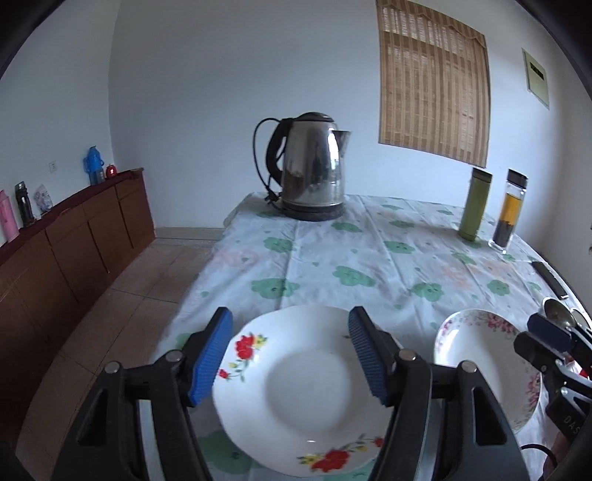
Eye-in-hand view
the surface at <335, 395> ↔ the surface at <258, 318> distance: 10.9 cm.
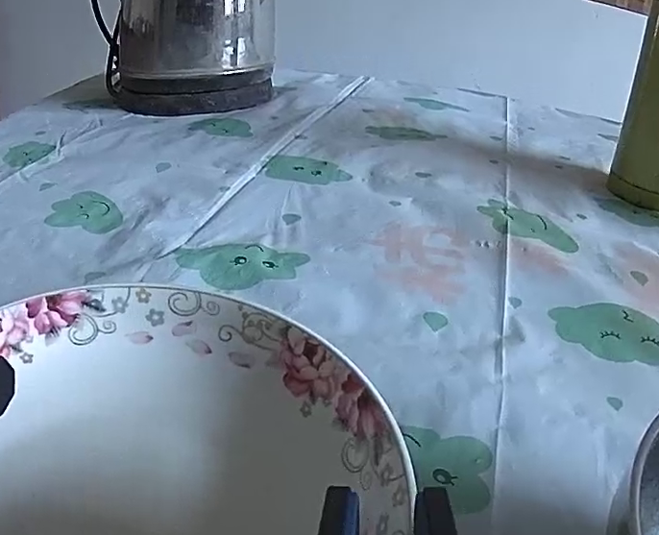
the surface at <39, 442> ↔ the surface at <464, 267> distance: 21.7 cm.
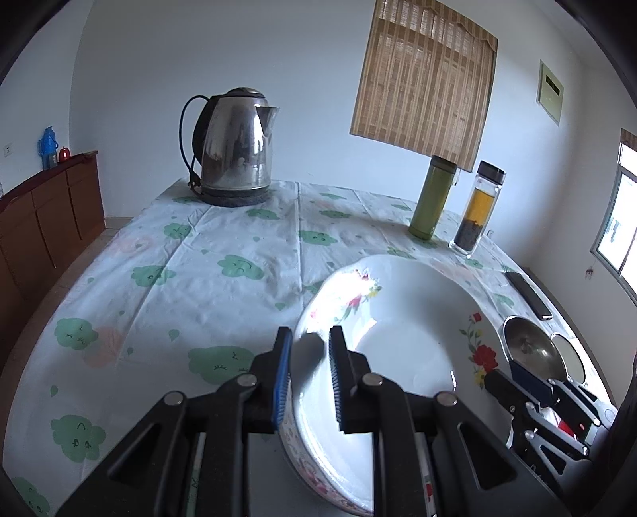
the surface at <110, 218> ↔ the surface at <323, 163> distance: 197.9 cm.
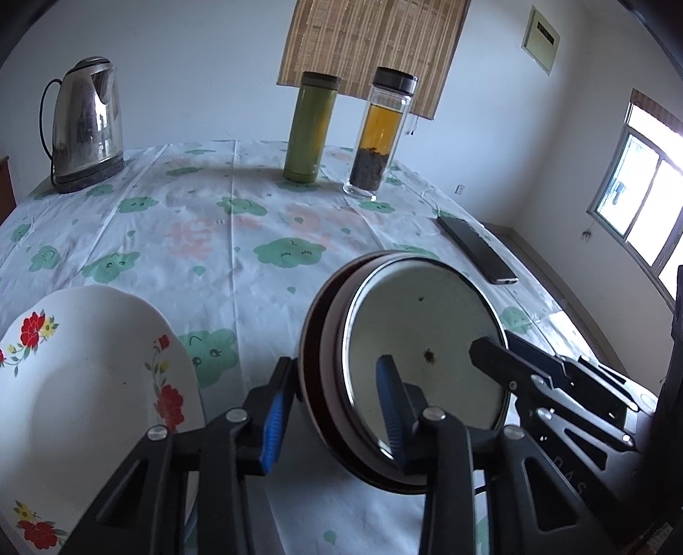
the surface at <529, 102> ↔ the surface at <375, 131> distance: 271.9 cm.
